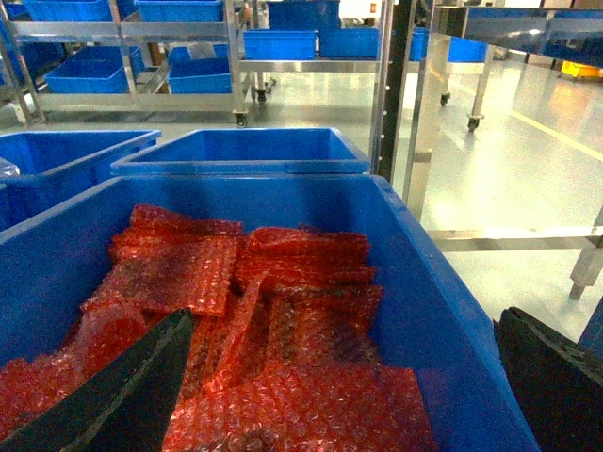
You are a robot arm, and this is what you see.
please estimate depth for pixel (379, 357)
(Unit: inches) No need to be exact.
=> 15
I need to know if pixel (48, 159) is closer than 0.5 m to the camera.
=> No.
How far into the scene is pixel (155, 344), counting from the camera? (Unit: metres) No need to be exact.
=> 0.08
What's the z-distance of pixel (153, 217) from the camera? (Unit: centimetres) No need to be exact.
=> 45
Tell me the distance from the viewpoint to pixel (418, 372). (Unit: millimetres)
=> 261
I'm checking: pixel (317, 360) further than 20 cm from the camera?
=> Yes.
